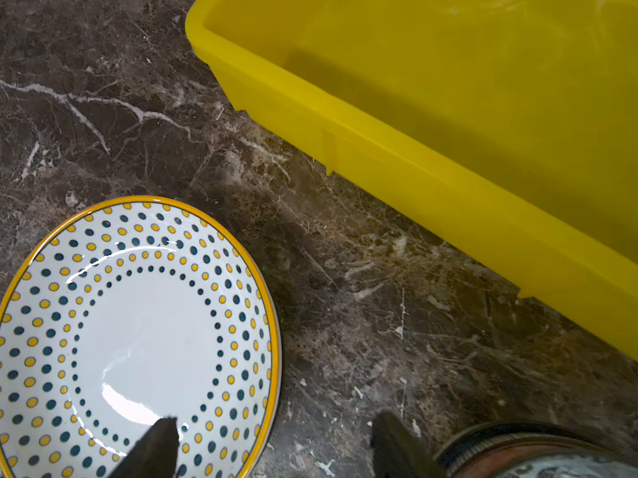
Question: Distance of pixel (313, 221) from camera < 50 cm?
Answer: yes

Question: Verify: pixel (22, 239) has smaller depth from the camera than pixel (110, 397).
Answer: no

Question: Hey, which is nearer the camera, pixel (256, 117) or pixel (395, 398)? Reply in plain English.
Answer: Measured from the camera, the closer of pixel (256, 117) and pixel (395, 398) is pixel (395, 398).

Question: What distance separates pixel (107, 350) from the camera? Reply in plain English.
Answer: The camera's distance to pixel (107, 350) comes out to 22.8 cm.

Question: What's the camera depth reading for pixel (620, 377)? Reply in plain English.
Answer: The camera's distance to pixel (620, 377) comes out to 22.5 cm.

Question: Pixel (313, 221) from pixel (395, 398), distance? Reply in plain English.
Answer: Measured in 3D, the distance from pixel (313, 221) to pixel (395, 398) is 13.3 cm.

